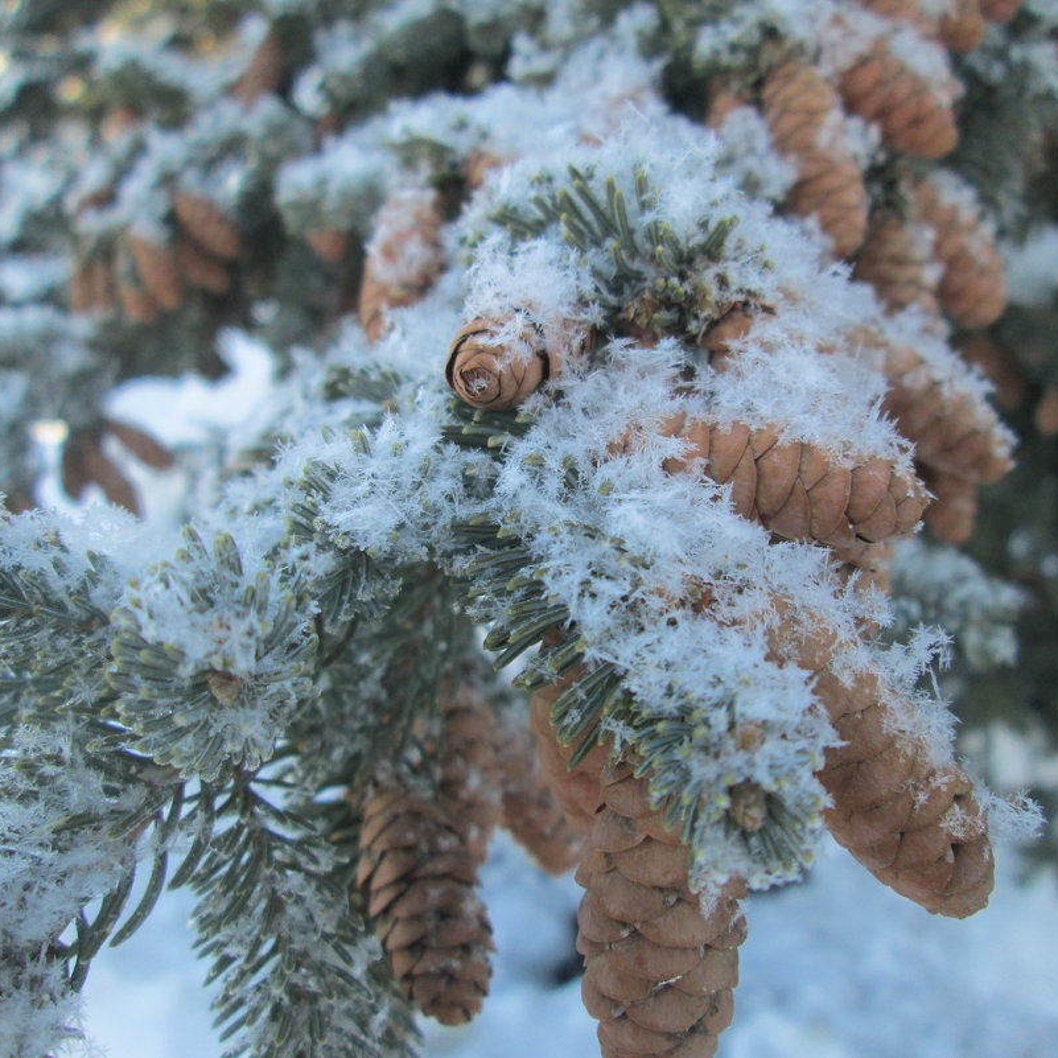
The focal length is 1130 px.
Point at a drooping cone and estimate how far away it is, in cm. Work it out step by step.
Position in the image: (894, 790)
Edge pixels: (785, 626), (968, 914)
Size in pixels = √((968 - 785)² + (914 - 626)²) = 341 px
Physical size ≈ 4.6 cm
Depth = focal length · physical size / size in pixels = 1130 · 4.6 / 341 = 15.2 cm
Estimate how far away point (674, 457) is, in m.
0.161
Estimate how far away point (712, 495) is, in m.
0.158
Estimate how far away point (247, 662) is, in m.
0.145
